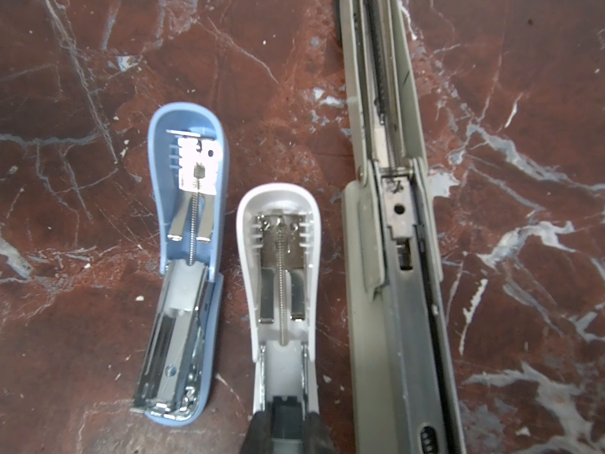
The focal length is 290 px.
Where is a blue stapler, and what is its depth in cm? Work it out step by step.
Location: (187, 140)
Opposite edges: (171, 426), (191, 103)
Size in the image = sqrt((191 - 171)^2 + (426 - 103)^2) = 324 px
Physical size: about 11.1 cm
Depth = focal length * physical size / size in the image = 290 * 11.1 / 324 = 9.9 cm
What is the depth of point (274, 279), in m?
0.105
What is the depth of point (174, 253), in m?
0.118
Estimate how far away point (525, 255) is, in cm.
12.6
